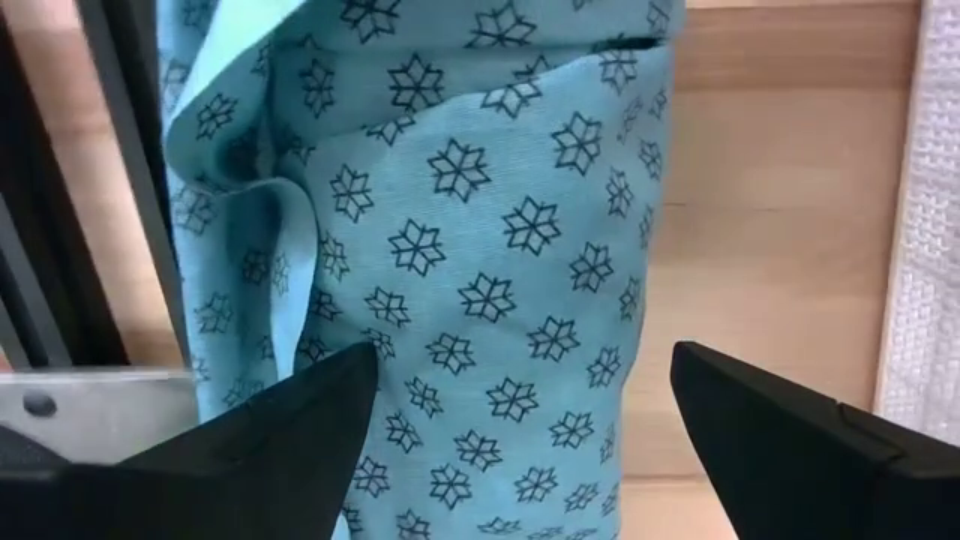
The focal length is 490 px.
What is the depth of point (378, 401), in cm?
10.8
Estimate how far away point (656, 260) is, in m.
0.151
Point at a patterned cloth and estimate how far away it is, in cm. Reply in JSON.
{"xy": [414, 141], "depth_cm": 9.2}
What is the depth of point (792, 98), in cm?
13.3
